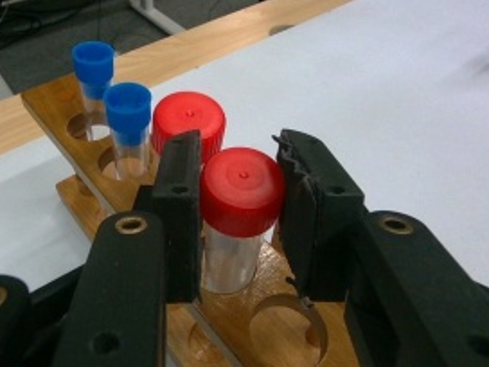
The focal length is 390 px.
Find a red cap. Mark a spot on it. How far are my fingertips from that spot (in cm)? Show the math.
Where the fingertips would meet: at (239, 174), depth ≈ 11.2 cm
Red cap: at (241, 177), depth ≈ 8.5 cm
Forward = object depth - fingertip depth = 8.5 - 11.2 = -2.7 cm
Right of the fingertips ≈ -0.2 cm
Down from the fingertips ≈ -0.1 cm
Total distance = √(forward² + right² + down²) = √((-2.7)² + (-0.2)² + (-0.1)²) = 2.7 cm
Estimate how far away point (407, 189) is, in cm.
26.2
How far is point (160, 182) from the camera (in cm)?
7.7
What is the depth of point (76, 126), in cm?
18.2
